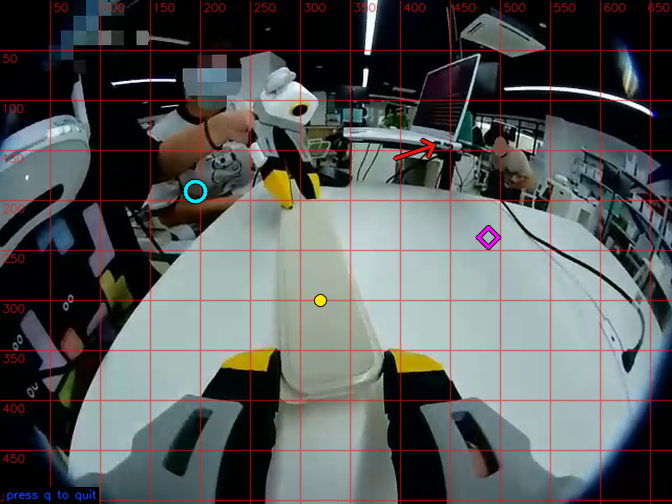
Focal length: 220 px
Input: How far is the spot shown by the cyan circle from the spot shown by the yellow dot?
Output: ~63.0 centimetres
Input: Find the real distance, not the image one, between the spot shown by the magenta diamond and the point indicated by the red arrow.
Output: ~22.7 centimetres
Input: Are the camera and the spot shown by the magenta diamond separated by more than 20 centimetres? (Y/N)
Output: Y
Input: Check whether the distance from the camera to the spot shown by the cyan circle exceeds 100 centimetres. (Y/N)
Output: N
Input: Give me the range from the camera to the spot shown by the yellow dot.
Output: ~14.0 centimetres
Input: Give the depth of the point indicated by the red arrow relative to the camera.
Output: ~39.1 centimetres
